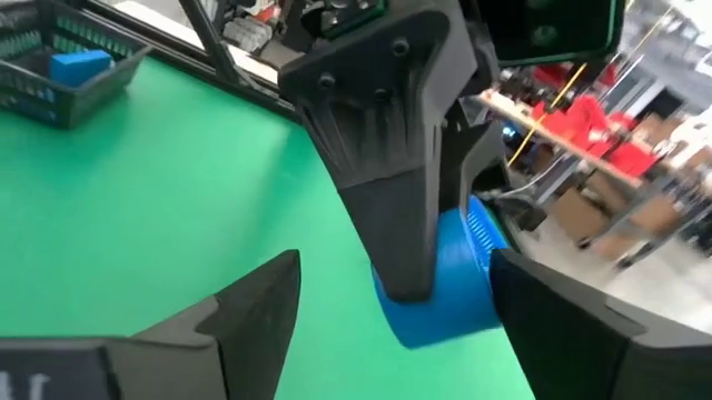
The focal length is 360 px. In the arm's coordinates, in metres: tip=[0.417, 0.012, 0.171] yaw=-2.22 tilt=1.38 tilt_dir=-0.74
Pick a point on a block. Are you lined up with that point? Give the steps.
Block: pixel (450, 278)
Spot straight below the gripper: (392, 261)
Gap right in the image: about 0.014 m
Gap up in the image: about -0.007 m
Image right, in the arm's axes = (cos(yaw), sin(yaw)) = (cos(-2.22), sin(-2.22)) = (-0.605, -0.797)
Image up, in the arm's axes = (-sin(yaw), cos(yaw)) = (0.797, -0.605)
Move = gap right * image right + gap up * image up = 0.014 * (-0.605, -0.797) + (-0.007) * (0.797, -0.605) = (-0.014, -0.007) m
New position = tip + move = (0.417, 0.012) + (-0.014, -0.007) = (0.403, 0.005) m
Distance to move = sqrt((-0.014)^2 + (-0.007)^2) = 0.016 m
Lined up (within 0.02 m)? 0.016 < 0.02, so yes
